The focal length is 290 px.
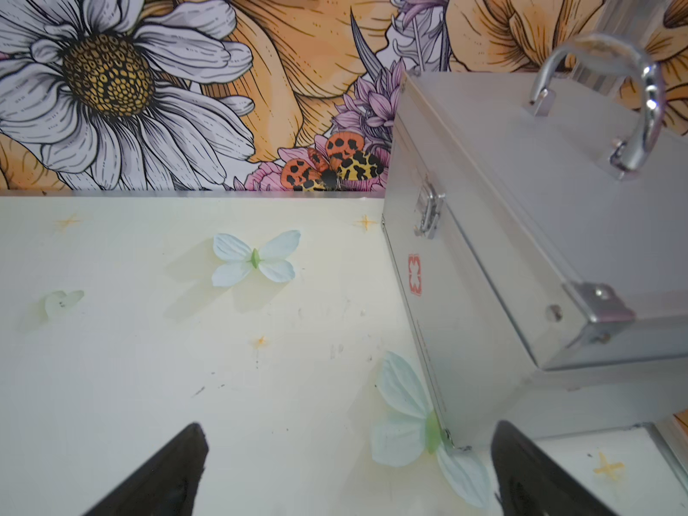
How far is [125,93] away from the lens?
368 mm

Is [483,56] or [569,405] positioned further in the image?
[483,56]

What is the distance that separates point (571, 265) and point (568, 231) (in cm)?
2.1

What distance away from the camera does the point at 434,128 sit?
0.201 m

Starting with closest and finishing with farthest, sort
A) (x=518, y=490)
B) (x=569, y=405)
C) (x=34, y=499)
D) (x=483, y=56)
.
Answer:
(x=518, y=490)
(x=569, y=405)
(x=34, y=499)
(x=483, y=56)

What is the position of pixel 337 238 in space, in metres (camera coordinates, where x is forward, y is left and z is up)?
(0.358, 0.007, 0.022)

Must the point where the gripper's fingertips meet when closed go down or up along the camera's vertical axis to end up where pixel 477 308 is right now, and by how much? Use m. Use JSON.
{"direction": "up", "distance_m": 0.029}

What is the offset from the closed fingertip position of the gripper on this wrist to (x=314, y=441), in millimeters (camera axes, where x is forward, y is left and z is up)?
(116, 23, -73)

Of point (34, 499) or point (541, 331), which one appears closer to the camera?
point (541, 331)

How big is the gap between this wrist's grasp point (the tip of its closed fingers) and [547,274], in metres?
0.090

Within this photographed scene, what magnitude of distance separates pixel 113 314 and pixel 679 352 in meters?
0.397

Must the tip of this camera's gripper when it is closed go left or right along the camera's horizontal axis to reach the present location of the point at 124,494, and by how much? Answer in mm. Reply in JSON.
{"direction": "left", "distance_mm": 52}

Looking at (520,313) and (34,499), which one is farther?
(34,499)

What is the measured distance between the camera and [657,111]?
0.455ft

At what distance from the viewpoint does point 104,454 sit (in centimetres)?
20.1

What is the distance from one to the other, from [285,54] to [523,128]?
0.283 metres

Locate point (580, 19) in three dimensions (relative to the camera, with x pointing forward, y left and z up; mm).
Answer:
(332, -267, 250)

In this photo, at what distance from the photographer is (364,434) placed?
0.213 metres

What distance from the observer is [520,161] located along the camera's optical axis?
0.160 meters

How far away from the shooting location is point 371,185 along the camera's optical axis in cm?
46.2

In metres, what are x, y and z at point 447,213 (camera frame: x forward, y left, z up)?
(0.183, -0.066, 0.025)

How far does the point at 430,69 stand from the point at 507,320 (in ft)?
1.104

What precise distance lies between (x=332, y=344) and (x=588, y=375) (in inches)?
7.25

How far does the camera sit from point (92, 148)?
1.358ft

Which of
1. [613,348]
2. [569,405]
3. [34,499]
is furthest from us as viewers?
[34,499]

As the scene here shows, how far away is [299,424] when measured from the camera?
0.711 ft

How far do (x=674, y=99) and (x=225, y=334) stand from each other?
0.492 m
